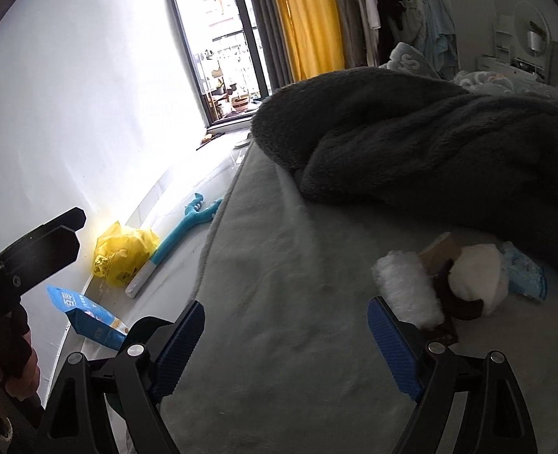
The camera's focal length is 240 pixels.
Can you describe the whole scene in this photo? The photo shows a bedroom with a grey-covered bed, a dark fluffy blanket bunched up across it and a few small items grouped on the right. Black gripper parts reach in from the lower edge and the left side. Behind the bed are a bright window with curtains and some hanging clothes, while a yellow bag and other items lie on the floor to the left.
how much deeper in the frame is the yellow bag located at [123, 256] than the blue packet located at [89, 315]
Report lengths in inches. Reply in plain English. The yellow bag located at [123, 256] is farther by 12.7 inches.
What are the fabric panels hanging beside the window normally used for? They are curtains, normally used to block light and give privacy.
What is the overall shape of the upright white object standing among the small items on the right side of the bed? It is roughly cylindrical.
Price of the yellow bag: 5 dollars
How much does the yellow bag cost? The yellow bag costs 5 dollars.
